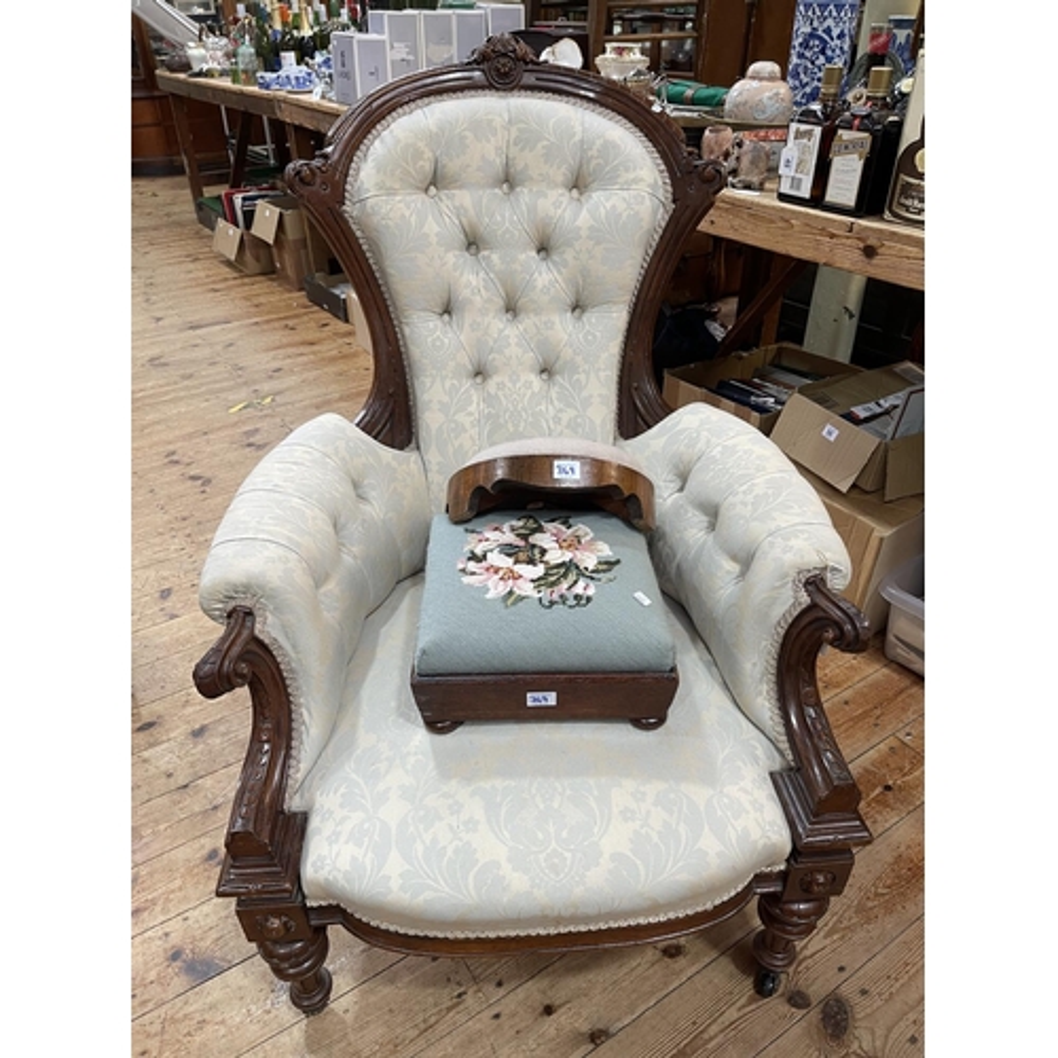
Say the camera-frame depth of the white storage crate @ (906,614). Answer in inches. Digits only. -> 68.5
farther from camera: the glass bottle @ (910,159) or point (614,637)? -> glass bottle @ (910,159)
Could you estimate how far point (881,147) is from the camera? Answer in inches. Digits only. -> 60.1
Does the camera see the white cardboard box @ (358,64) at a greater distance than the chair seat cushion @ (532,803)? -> yep
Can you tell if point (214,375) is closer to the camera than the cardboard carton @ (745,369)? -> nope
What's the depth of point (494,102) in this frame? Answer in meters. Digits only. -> 1.364
